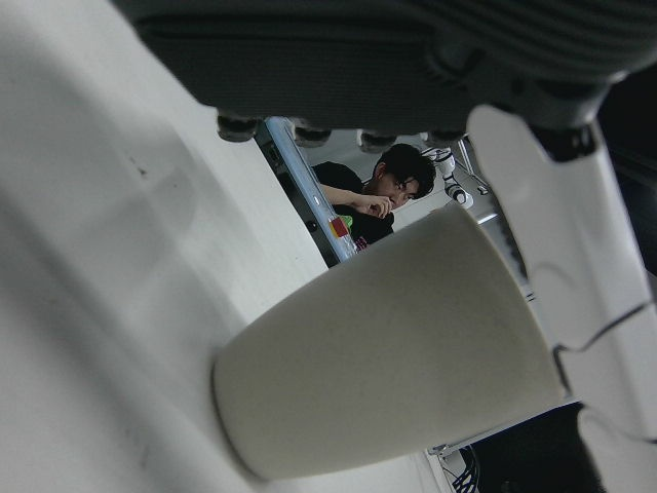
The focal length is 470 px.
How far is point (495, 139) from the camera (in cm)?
7.9
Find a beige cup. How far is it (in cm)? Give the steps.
Position in the image: (412, 348)
Edges: (330, 269), (415, 450)
Size in pixels = √((415 − 330)² + (450 − 269)²) = 200 px
Actual size ≈ 5.9 cm
Distance = focal length × actual size ÷ size in pixels = 470 × 5.9 ÷ 200 = 13.9 cm
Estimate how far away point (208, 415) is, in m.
0.16
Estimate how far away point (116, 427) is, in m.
0.11
